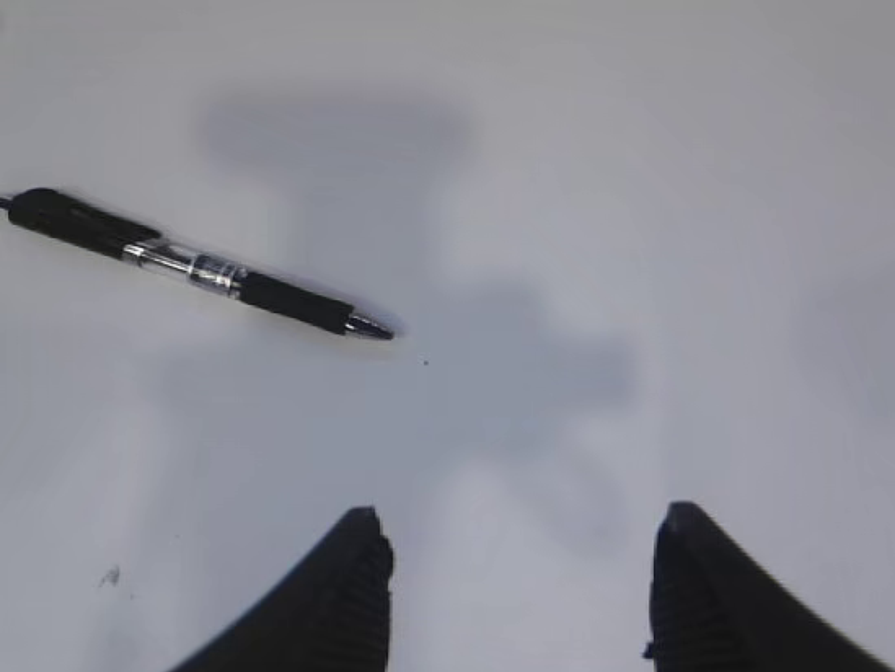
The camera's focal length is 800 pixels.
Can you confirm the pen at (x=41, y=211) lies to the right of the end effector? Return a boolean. False
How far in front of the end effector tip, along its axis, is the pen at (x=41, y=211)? 18.2 cm.
